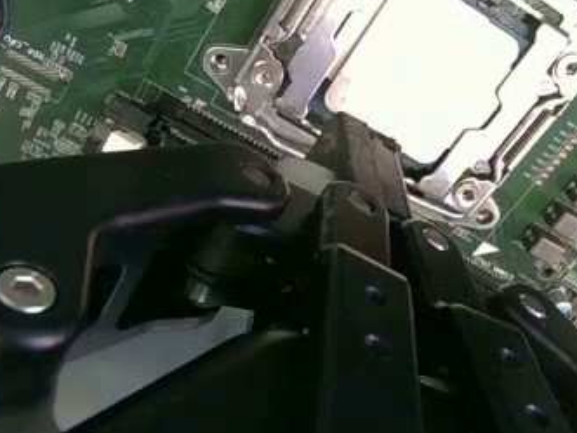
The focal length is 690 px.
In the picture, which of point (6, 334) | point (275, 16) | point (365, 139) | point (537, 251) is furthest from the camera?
point (537, 251)

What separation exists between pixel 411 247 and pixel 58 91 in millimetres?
125

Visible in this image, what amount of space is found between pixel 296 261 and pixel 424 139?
96 mm

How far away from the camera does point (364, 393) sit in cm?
7.5

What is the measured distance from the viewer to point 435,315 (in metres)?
0.103

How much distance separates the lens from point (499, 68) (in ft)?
0.608

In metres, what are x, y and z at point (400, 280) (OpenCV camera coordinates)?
(0.016, 0.009, 0.099)

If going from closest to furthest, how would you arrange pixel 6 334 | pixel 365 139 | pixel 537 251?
pixel 6 334 → pixel 365 139 → pixel 537 251

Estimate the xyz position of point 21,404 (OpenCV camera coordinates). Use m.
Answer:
(-0.027, 0.019, 0.072)

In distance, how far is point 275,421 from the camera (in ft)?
0.249

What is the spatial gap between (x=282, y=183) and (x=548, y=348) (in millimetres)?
50

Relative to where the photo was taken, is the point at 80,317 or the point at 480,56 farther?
the point at 480,56

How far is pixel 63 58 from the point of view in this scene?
19.4 cm

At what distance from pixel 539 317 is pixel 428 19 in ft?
0.307

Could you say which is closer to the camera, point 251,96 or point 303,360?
point 303,360

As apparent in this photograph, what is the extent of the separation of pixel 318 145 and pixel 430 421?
0.086 m

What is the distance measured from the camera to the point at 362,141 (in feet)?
0.492

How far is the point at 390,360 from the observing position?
0.081 m

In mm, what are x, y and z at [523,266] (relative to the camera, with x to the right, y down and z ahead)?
(79, 17, 227)

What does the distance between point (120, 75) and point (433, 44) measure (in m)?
0.088

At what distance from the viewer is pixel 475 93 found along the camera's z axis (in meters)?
0.189

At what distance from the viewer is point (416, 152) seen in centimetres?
19.8

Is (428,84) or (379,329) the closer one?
(379,329)
